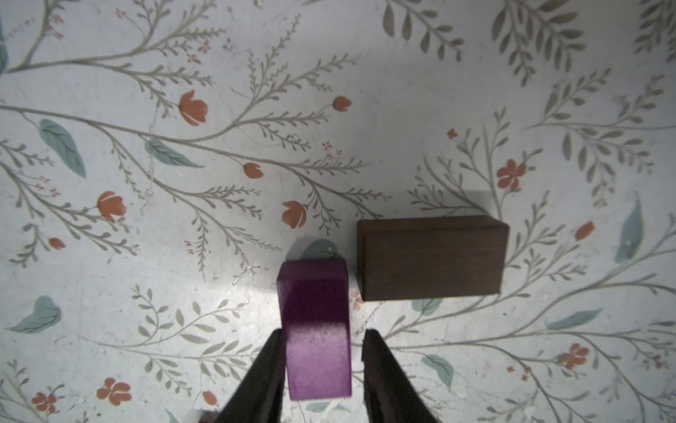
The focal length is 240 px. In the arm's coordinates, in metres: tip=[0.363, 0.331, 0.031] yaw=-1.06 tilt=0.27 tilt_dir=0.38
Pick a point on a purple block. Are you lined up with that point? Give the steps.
Purple block: at (310, 293)
Where the gripper would land: (329, 331)
Offset right in the image ≈ -0.008 m
Offset up in the image ≈ 0.017 m
Image right, in the arm's axes = (cos(yaw), sin(yaw)) = (cos(-1.06), sin(-1.06)) = (0.489, -0.872)
Image up, in the arm's axes = (-sin(yaw), cos(yaw)) = (0.872, 0.489)
Move = offset right · image right + offset up · image up = -0.008 · (0.489, -0.872) + 0.017 · (0.872, 0.489) = (0.011, 0.015) m
Target = tip + move = (0.363, 0.331) + (0.011, 0.015) = (0.374, 0.346) m
Distance to move = √(0.011² + 0.015²) = 0.019 m
Lined up (within 0.02 m)? 0.019 < 0.02, so yes
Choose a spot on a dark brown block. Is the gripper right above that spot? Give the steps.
Dark brown block: at (431, 257)
Where the gripper would land: (329, 331)
Offset right in the image ≈ 0.042 m
Offset up in the image ≈ 0.032 m
Image right, in the arm's axes = (cos(yaw), sin(yaw)) = (cos(-1.06), sin(-1.06)) = (0.489, -0.872)
Image up, in the arm's axes = (-sin(yaw), cos(yaw)) = (0.872, 0.489)
Move = offset right · image right + offset up · image up = 0.042 · (0.489, -0.872) + 0.032 · (0.872, 0.489) = (0.048, -0.021) m
Target = tip + move = (0.363, 0.331) + (0.048, -0.021) = (0.411, 0.310) m
Distance to move = √(0.048² + (-0.021)²) = 0.052 m
Lined up (within 0.02 m)? 0.052 ≥ 0.02, so no
